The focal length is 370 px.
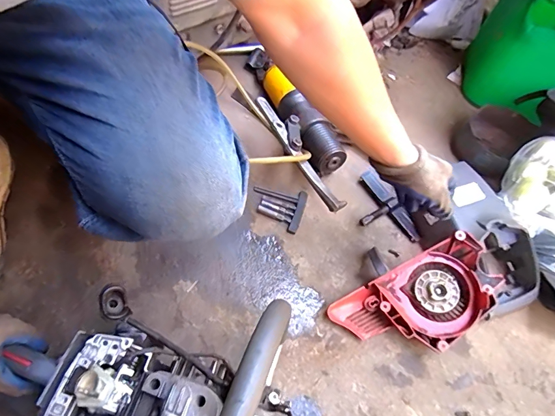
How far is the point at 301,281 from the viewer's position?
58.6 centimetres

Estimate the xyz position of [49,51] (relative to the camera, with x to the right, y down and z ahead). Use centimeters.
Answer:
(-17.7, -12.1, 27.1)

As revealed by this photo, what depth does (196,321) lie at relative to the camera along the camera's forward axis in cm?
53.4

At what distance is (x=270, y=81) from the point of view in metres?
0.702

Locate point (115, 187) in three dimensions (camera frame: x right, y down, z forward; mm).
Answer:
(-121, -15, 264)

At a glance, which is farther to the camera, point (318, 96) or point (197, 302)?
point (197, 302)

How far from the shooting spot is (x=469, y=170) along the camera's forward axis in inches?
25.03

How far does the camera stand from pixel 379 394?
0.521 meters

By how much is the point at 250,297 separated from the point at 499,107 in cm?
61.2

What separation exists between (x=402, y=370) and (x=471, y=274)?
169 millimetres

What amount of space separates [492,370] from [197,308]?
1.432 feet

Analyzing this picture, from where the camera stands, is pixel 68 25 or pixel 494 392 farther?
pixel 494 392

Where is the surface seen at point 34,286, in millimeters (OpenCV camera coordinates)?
(-353, 115, 506)

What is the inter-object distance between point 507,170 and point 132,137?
0.652 m

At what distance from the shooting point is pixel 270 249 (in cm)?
60.3

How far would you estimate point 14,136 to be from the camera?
0.572 meters

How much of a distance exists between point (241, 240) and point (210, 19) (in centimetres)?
38.3

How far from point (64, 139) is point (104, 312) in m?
0.210

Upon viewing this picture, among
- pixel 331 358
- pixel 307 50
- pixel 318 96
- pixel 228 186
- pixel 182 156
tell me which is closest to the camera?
pixel 182 156

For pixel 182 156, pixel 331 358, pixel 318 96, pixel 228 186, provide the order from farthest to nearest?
pixel 331 358 → pixel 318 96 → pixel 228 186 → pixel 182 156

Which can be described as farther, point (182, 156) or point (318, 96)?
point (318, 96)

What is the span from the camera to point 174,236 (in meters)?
0.281

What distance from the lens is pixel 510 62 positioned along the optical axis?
28.28 inches
